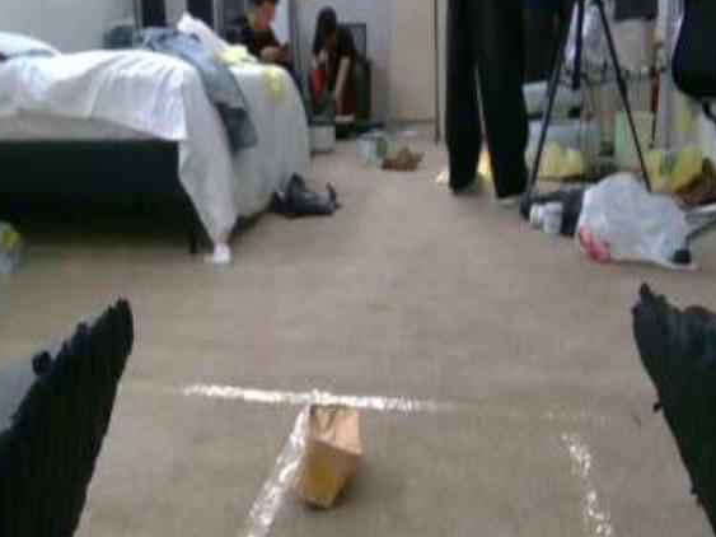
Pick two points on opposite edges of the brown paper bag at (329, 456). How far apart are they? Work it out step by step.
Real size ≈ 8.8 cm
Edge pixels: (304, 451), (358, 462)
Size in the image = √((358 − 304)² + (462 − 451)²) = 55 px
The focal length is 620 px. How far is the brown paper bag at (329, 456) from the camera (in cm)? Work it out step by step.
Distance = focal length × real size / size in the image = 620 × 8.8 / 55 = 99.2 cm
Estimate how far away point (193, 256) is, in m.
2.321
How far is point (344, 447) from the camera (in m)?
0.993
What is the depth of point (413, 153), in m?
4.201
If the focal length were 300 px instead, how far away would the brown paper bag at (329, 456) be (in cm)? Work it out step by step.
Distance = focal length × real size / size in the image = 300 × 8.8 / 55 = 48.0 cm
